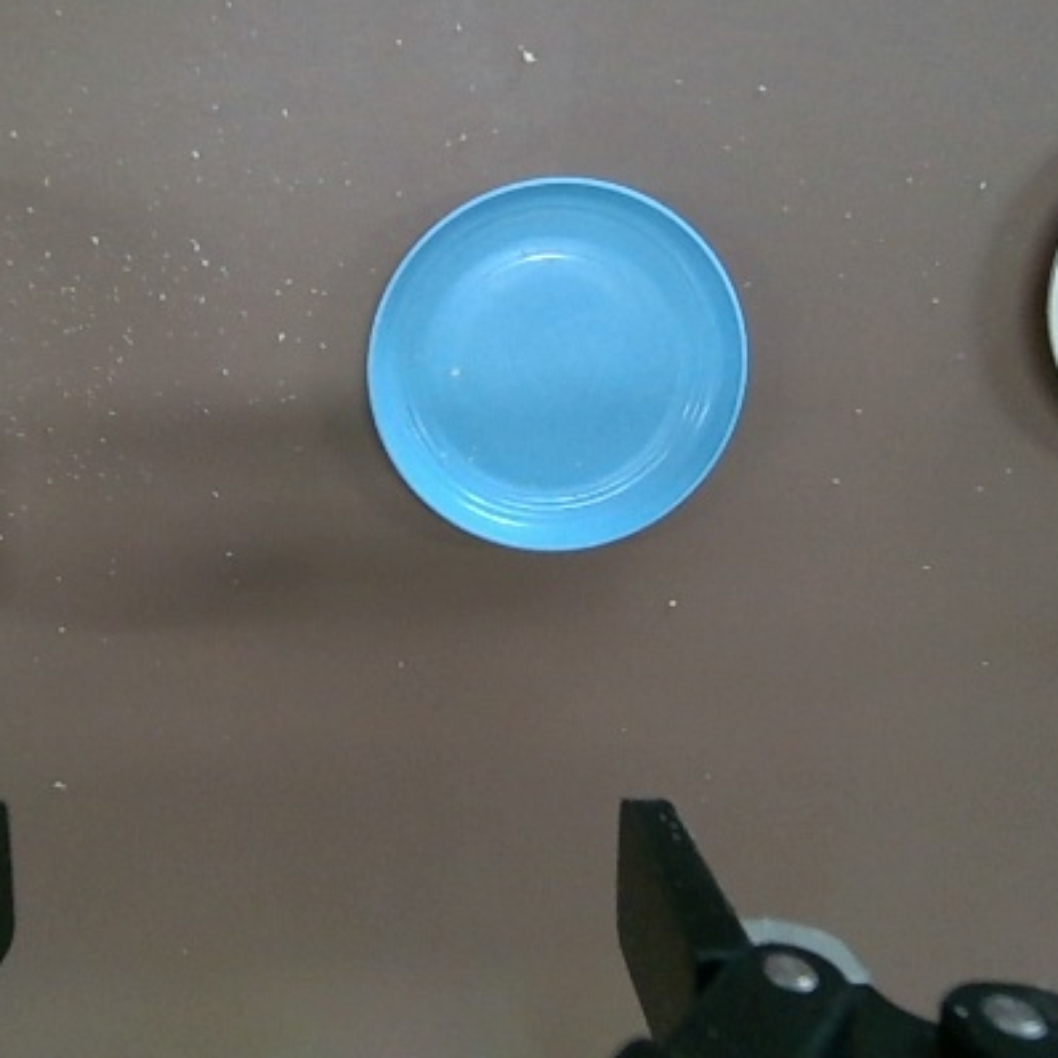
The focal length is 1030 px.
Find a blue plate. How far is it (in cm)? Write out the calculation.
Location: (562, 333)
Endpoints: (368, 364), (745, 364)
Apparent size = 745 - 368 = 377 px
Actual size ≈ 19.8 cm
Distance = focal length · actual size / apparent size = 1030 · 19.8 / 377 = 54.1 cm
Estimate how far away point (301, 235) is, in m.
0.547
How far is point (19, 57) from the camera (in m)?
0.526
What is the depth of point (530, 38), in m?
0.524
